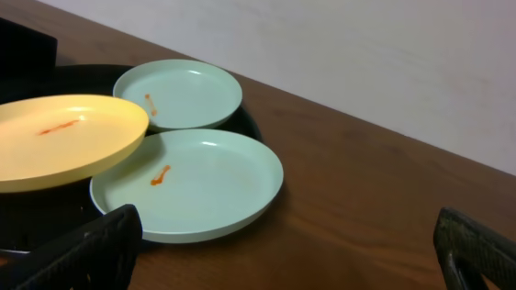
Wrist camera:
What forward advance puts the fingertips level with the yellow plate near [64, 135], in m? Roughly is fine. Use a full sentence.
Depth-wise, along the approach, the yellow plate near [64, 135] lies in front of the fingers by 0.22 m.
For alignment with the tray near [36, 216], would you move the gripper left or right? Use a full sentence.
To grasp the tray near [36, 216], the jaws have to slide left.
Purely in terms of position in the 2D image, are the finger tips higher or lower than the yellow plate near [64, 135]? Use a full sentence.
The finger tips are lower in the 2D image.
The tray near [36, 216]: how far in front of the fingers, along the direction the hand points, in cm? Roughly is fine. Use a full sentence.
The approach-axis offset between the TCP and the tray near [36, 216] is 13 cm.
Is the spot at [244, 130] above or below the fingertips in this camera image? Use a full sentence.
In the camera image, the spot at [244, 130] is above the fingertips.
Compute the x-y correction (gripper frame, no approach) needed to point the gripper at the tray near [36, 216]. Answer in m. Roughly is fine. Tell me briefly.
Go 0.22 m left and 0.11 m down.
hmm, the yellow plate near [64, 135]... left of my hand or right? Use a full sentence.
With respect to the fingers, the yellow plate near [64, 135] is located on the left.
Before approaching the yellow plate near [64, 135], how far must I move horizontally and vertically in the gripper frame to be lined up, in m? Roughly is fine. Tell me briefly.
Move the gripper 0.25 m left and 0.08 m down.
